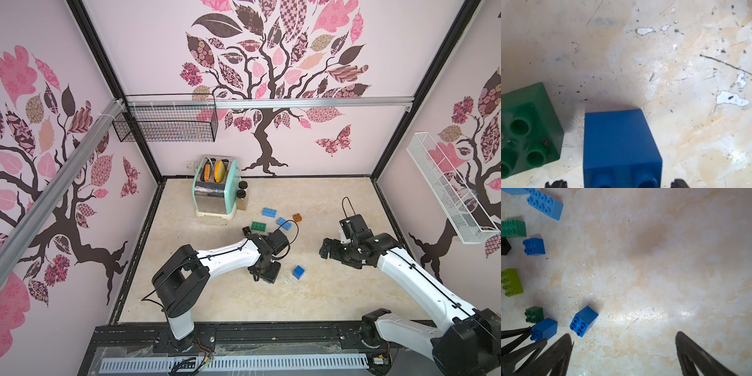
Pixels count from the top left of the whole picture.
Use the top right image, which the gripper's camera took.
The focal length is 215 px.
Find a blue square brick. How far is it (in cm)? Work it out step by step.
Location: (622, 153)
Edges: (583, 174), (661, 168)
Size in pixels = sqrt((661 - 583)^2 + (174 - 168)^2) = 78 px
Physical size: about 3.1 cm
Distance = focal length * physical size / size in pixels = 215 * 3.1 / 78 = 8.5 cm
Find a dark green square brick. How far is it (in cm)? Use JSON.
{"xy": [513, 130], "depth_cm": 9.1}
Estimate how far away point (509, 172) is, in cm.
9.6
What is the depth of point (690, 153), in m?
0.135
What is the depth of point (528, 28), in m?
0.100
